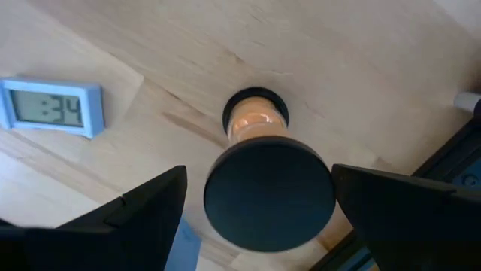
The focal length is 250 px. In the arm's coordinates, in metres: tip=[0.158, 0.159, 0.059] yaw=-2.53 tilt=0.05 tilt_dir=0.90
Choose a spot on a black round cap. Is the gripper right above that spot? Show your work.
Black round cap: at (256, 91)
Going straight down, the gripper lands at: (258, 123)
Error right in the picture ≈ -0.002 m
Error up in the picture ≈ 0.023 m
Picture right, in the arm's axes = (cos(yaw), sin(yaw)) = (cos(-2.53), sin(-2.53)) = (-0.819, -0.574)
Picture up, in the arm's axes = (-sin(yaw), cos(yaw)) = (0.574, -0.819)
Move = error right · picture right + error up · picture up = -0.002 · (-0.819, -0.574) + 0.023 · (0.574, -0.819) = (0.015, -0.018) m
Target = tip + move = (0.158, 0.159) + (0.015, -0.018) = (0.173, 0.141) m
Distance to move = √(0.015² + (-0.018)²) = 0.023 m
Lined up (within 0.02 m)? 0.023 ≥ 0.02, so no
